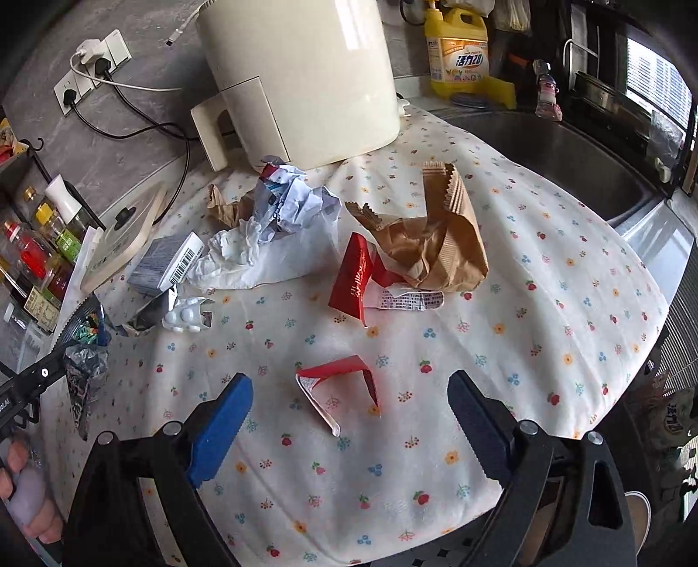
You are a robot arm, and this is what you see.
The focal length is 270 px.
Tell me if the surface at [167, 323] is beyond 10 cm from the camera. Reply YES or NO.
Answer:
YES.
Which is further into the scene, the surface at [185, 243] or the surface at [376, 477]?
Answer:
surface at [185, 243]
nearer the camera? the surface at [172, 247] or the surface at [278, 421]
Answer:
surface at [278, 421]
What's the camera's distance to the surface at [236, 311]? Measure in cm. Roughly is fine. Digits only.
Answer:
20
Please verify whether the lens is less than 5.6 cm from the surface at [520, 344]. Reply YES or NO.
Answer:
NO.
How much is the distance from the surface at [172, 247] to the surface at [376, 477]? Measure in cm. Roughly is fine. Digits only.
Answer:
25
